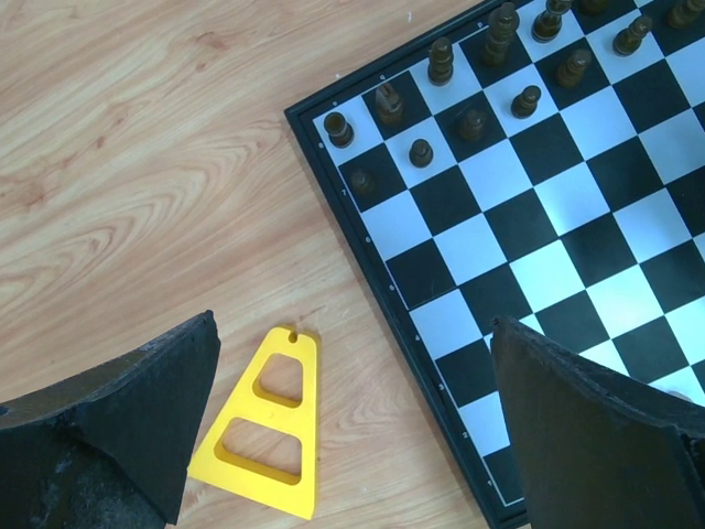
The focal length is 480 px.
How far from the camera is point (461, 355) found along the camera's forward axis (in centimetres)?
30.9

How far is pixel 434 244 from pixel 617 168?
12.3 cm

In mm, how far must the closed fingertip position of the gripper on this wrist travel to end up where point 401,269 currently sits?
169

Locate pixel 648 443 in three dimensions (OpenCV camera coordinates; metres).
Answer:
(0.044, 0.027, 0.070)

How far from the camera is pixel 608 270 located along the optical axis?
297 mm

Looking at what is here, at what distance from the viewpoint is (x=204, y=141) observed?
35.3 centimetres

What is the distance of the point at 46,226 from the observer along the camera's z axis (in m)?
0.370

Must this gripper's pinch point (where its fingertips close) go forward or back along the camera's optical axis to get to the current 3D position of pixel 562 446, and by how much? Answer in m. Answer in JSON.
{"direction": "back", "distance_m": 0.052}

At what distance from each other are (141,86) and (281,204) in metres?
0.141

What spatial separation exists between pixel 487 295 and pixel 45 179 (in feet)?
1.122

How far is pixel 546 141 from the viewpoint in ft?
0.988

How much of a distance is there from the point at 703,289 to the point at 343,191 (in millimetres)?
235

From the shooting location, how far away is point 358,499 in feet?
1.115

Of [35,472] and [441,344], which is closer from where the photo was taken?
[35,472]

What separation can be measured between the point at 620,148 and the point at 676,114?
0.129ft

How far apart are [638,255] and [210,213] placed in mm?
291

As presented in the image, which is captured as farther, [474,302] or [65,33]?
[65,33]

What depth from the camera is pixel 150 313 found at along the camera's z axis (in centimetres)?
35.9

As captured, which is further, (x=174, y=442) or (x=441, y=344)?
(x=441, y=344)

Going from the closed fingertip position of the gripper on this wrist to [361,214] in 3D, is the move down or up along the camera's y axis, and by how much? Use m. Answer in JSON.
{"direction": "up", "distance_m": 0.052}

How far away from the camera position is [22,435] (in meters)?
0.062

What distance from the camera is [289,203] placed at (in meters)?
0.345

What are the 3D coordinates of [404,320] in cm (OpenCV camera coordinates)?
(3.4, 3.7, 31.4)

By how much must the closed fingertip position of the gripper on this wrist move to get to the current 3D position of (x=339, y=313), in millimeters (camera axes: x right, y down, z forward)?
(-10, 16, 191)

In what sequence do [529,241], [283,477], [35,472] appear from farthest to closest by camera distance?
1. [283,477]
2. [529,241]
3. [35,472]

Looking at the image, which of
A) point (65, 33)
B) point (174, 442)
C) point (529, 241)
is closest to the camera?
point (174, 442)

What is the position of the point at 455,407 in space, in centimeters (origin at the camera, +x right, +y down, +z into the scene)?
(6.7, 9.4, 31.0)
